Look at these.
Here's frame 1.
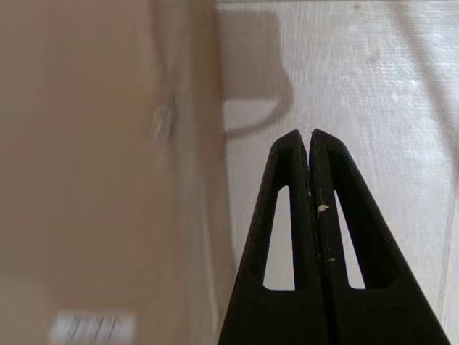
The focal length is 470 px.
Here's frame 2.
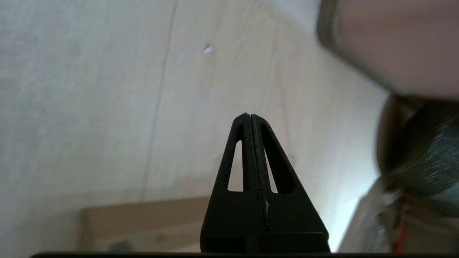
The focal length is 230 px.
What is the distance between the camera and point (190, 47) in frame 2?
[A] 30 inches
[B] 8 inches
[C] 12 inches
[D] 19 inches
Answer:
C
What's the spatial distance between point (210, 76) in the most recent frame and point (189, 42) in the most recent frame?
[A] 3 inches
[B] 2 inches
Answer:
B
